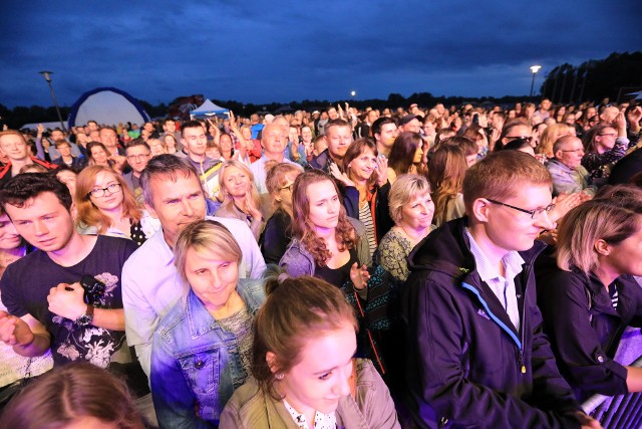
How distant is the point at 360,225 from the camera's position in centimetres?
334

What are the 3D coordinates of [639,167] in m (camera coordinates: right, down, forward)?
(3.67, -0.54, 3.76)

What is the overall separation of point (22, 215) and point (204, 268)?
1319 millimetres

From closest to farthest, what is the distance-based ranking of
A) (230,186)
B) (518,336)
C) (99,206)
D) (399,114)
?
(518,336)
(99,206)
(230,186)
(399,114)

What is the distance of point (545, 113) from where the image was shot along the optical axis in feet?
40.8

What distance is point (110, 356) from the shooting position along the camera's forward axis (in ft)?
7.32

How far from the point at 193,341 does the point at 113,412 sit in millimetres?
520

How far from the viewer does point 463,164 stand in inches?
150

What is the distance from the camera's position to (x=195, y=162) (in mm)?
5758

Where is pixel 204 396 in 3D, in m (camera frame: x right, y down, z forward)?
(-0.63, 0.99, 1.77)

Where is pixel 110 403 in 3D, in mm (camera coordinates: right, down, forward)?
(-779, 699, 1207)

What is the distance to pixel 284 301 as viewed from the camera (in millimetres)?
1449

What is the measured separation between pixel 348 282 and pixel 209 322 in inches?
50.3

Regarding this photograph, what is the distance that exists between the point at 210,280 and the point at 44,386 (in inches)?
29.5

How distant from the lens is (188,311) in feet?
5.80

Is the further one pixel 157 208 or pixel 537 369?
pixel 157 208

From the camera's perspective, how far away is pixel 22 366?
2.12m

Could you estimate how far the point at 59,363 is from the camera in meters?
2.15

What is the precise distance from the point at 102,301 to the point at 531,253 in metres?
2.76

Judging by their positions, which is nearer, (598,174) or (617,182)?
(617,182)

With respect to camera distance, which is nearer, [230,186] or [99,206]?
[99,206]

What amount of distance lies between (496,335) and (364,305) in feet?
3.81

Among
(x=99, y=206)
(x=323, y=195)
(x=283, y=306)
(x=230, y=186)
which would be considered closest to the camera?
(x=283, y=306)
